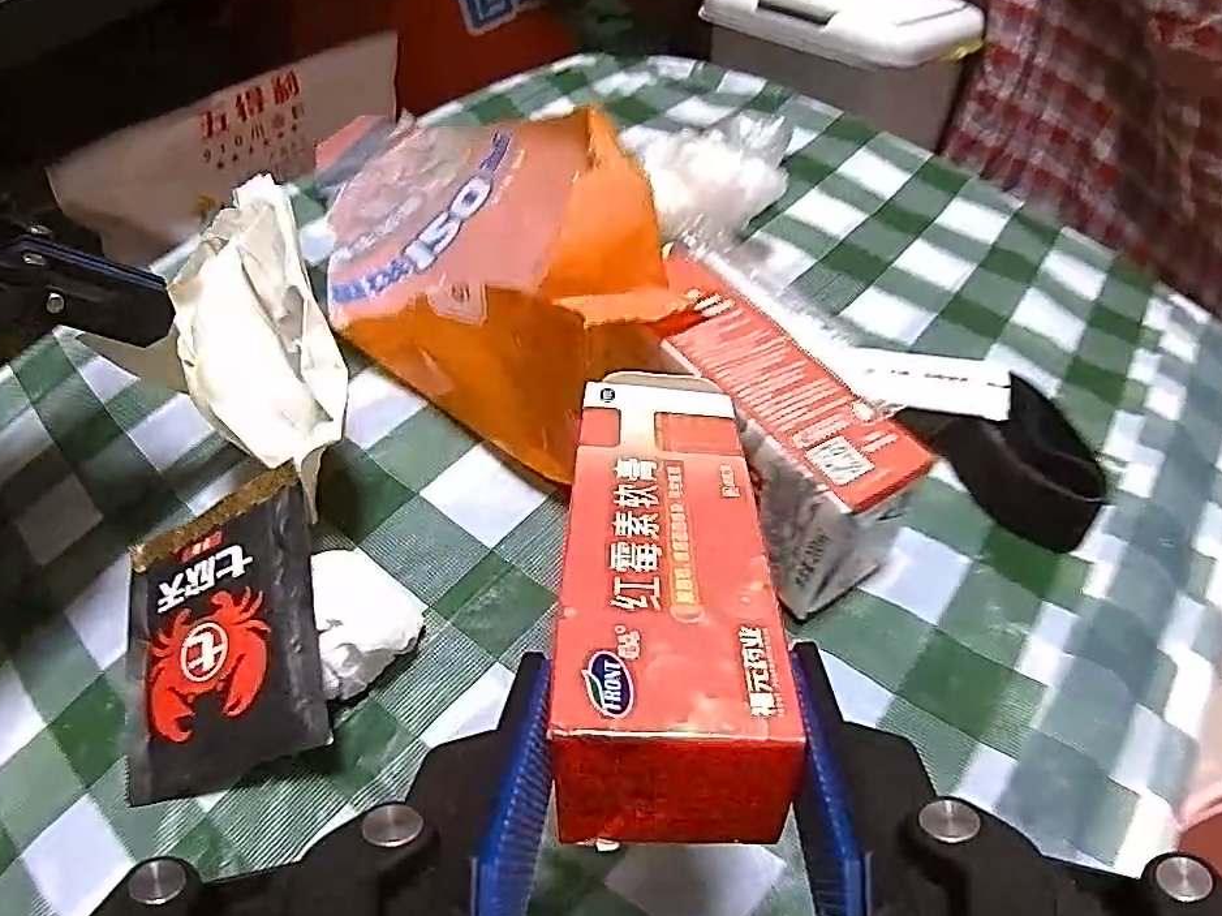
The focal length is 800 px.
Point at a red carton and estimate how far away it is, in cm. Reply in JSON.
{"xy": [678, 723], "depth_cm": 9.8}
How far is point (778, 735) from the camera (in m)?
0.10
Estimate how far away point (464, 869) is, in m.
0.07
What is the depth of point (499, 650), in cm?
21.5
